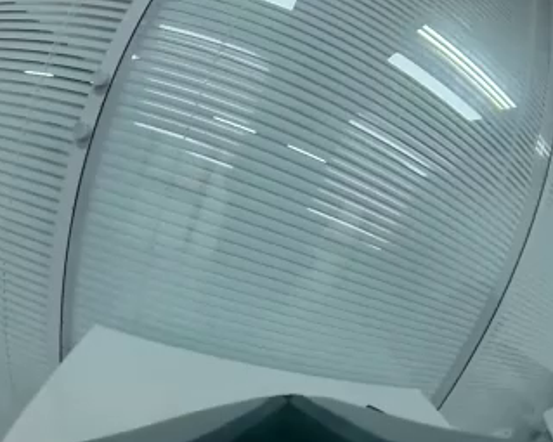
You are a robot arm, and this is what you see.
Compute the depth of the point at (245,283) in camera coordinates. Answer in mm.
488
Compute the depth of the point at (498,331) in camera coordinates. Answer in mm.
601
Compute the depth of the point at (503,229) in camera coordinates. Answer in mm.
575
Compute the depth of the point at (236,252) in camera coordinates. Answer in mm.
480
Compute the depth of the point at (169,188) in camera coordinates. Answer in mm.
450
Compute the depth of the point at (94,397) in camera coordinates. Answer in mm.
255
